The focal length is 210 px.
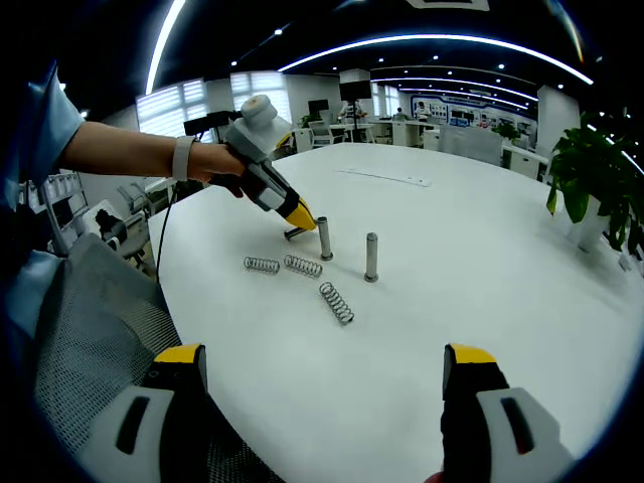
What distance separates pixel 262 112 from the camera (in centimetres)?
20.4

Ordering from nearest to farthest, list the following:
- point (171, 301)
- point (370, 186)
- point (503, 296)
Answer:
point (503, 296)
point (171, 301)
point (370, 186)

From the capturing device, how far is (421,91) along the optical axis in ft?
17.14

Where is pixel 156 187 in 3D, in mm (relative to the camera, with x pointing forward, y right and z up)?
(1495, -1627, 589)

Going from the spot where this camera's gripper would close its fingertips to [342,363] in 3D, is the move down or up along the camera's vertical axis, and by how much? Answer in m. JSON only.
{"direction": "down", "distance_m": 0.038}

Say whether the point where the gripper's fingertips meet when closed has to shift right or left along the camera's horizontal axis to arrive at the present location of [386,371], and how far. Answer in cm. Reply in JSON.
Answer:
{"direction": "right", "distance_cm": 4.8}

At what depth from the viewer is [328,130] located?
320.0 centimetres

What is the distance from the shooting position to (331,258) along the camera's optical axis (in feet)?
0.94

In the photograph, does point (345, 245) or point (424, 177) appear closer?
point (345, 245)

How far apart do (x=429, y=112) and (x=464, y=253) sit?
7528 mm

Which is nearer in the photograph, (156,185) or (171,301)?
(171,301)

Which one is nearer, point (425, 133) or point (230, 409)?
point (230, 409)

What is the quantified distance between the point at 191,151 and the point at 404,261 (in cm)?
31.1

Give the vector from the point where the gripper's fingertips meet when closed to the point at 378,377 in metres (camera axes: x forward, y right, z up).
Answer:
(0.024, 0.040, -0.046)

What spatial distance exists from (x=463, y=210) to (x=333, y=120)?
582.7cm

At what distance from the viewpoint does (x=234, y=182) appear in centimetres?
26.6

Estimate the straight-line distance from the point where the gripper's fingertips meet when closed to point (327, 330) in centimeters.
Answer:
7.3

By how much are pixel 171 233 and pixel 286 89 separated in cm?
547.7

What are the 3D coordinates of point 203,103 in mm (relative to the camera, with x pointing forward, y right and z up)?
(3027, -2492, 2975)

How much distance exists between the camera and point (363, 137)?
12.551 feet

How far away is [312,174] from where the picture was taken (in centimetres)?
65.2

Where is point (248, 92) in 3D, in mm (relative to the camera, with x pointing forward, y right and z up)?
(3572, -1751, 3527)

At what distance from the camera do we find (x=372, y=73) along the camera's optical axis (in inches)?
188.52

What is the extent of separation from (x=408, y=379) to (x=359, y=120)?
4475 mm

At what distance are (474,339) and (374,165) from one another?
25.30 inches

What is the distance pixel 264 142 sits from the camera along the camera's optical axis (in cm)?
22.7

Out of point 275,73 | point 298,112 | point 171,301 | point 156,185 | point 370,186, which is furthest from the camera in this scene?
point 298,112
